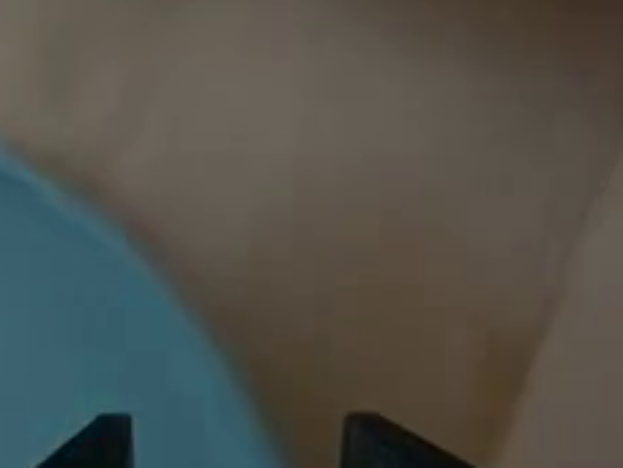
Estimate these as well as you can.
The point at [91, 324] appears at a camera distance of 132 mm.
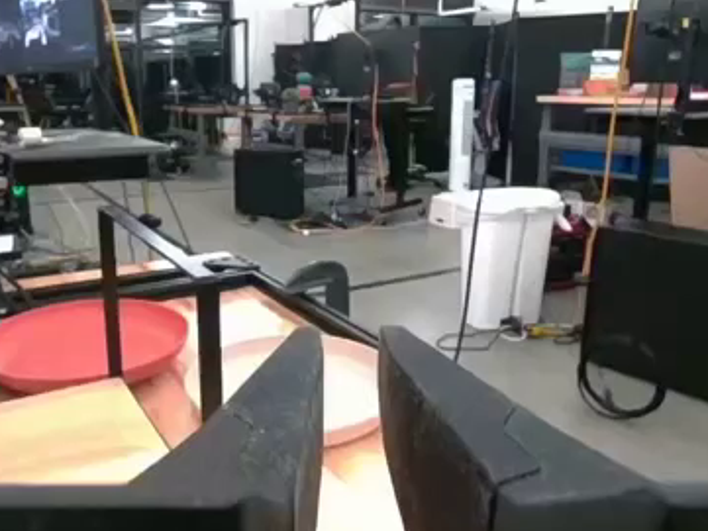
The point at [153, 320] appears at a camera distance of 683 mm.
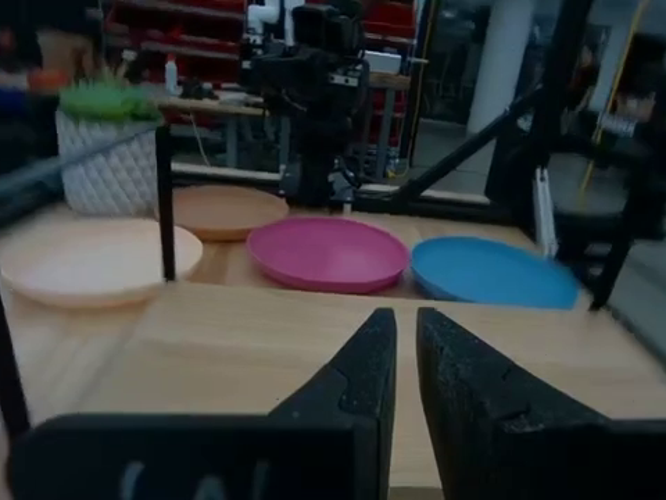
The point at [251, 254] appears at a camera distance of 524 mm.
